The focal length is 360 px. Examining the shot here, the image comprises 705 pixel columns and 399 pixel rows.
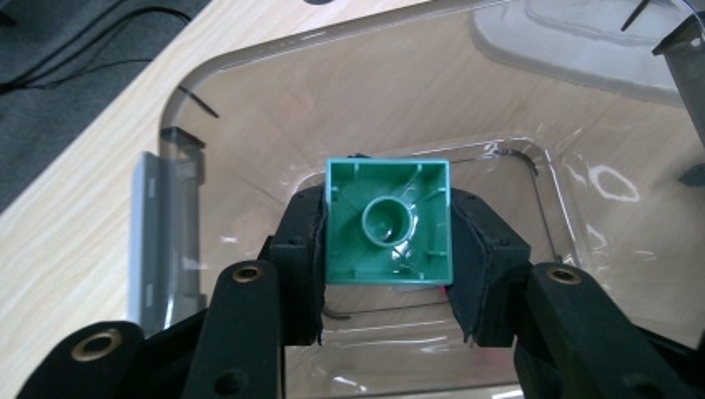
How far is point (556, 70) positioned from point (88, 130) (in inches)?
16.52

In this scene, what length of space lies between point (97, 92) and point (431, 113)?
1.33 meters

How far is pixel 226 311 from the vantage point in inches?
2.38

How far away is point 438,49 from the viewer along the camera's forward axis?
30.1cm

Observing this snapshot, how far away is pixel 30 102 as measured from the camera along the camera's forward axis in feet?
4.09

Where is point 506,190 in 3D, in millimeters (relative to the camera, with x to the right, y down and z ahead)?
(111, -7, 261)

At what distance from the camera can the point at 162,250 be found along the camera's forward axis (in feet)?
0.54

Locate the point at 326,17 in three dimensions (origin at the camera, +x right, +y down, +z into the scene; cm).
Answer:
(-2.4, -16.8, 33.0)

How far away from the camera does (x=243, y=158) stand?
22.3cm

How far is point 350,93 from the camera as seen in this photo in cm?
30.5

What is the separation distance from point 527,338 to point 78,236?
37.1 cm

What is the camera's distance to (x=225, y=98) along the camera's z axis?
18.8cm

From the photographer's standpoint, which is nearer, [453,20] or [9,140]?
[453,20]

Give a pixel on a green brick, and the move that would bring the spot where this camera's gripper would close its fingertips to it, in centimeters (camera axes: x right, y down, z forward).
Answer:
(388, 223), offset (0.0, -0.1, -1.4)

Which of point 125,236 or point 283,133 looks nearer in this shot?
point 283,133

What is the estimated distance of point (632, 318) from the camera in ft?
0.75

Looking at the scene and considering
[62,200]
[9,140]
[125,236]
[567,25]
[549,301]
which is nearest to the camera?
[549,301]

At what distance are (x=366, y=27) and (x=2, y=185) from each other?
152.7 centimetres
